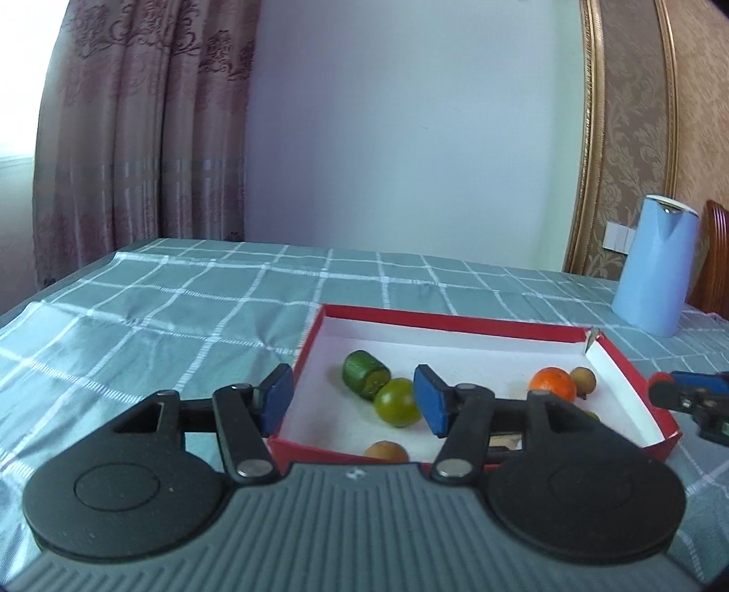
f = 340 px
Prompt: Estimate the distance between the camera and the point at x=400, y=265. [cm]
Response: roughly 60.5 centimeters

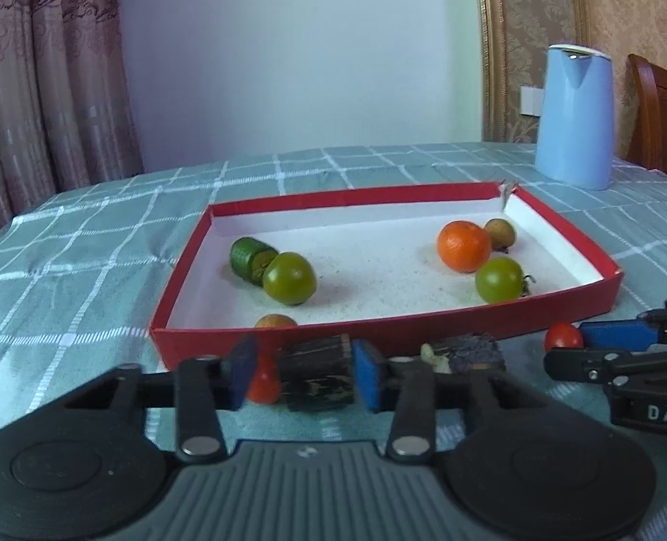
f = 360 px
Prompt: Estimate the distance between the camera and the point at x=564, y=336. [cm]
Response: roughly 17.3 centimeters

